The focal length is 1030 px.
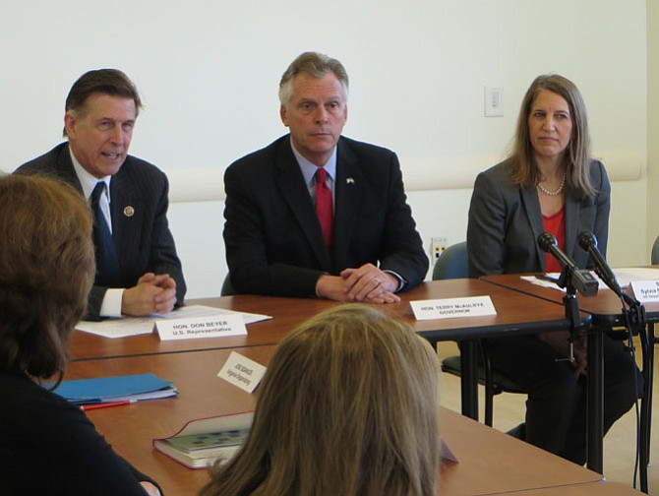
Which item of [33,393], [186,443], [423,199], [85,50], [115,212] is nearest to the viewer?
[33,393]

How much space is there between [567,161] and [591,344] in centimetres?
109

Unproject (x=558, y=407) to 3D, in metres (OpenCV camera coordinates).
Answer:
(0.77, 0.54, 3.47)

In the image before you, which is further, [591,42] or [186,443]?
[591,42]

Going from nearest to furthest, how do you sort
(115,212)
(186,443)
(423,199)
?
(186,443) < (115,212) < (423,199)

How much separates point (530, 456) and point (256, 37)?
3.80 metres

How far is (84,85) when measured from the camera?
3416 millimetres

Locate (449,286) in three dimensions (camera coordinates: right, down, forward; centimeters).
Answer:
(41, 13, 353)

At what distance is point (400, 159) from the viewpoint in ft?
18.5

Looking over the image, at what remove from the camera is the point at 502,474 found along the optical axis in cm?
171

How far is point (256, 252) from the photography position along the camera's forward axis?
11.8 ft

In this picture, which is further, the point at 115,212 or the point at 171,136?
the point at 171,136

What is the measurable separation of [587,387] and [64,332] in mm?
2016

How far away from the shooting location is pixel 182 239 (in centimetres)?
527

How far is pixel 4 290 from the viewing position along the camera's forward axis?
1.45 meters

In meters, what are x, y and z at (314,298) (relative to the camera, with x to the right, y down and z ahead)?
(-0.05, 0.17, 3.39)

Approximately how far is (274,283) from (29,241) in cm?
198

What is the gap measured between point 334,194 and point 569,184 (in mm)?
930

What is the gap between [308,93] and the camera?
11.9 feet

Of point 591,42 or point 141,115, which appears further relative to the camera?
point 591,42

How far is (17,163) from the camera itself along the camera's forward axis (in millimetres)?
4816

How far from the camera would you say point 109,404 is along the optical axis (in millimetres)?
2135

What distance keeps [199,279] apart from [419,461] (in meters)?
4.21
